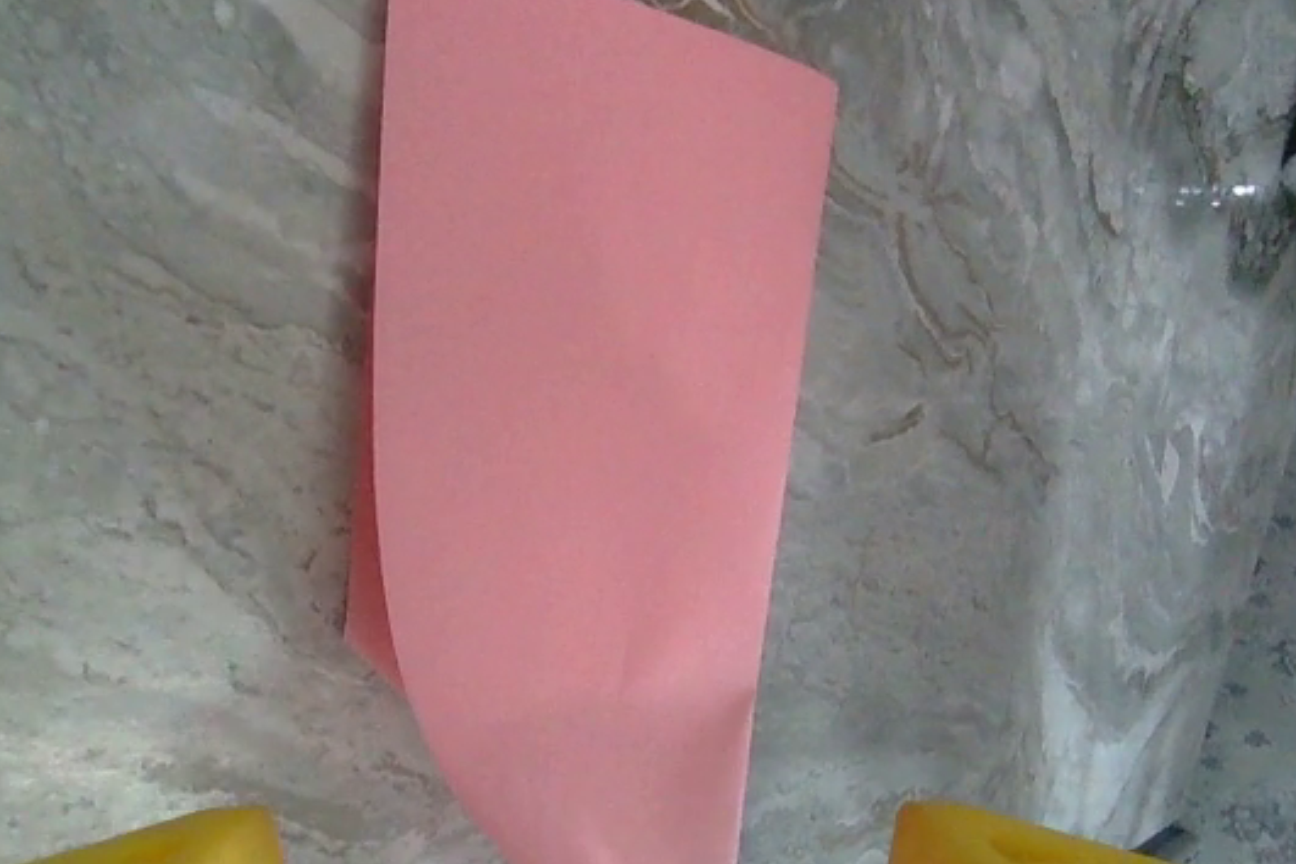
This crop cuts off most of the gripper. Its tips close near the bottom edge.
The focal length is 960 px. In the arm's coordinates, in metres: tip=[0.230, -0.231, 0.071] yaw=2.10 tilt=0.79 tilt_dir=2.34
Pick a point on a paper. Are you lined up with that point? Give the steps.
Paper: pixel (601, 179)
Going straight down, the gripper lands at: (290, 668)
Error right in the picture ≈ 0.056 m
Error up in the picture ≈ 0.067 m
Picture right, in the arm's axes = (cos(yaw), sin(yaw)) = (cos(2.10), sin(2.10)) = (-0.505, 0.863)
Picture up, in the arm's axes = (-sin(yaw), cos(yaw)) = (-0.863, -0.505)
Move = error right × picture right + error up × picture up = 0.056 × (-0.505, 0.863) + 0.067 × (-0.863, -0.505) = (-0.086, 0.014) m
New position = tip + move = (0.230, -0.231) + (-0.086, 0.014) = (0.144, -0.217) m
Length of the move = √((-0.086)² + 0.014²) = 0.087 m
Lined up (within 0.02 m)? 0.087 ≥ 0.02, so no
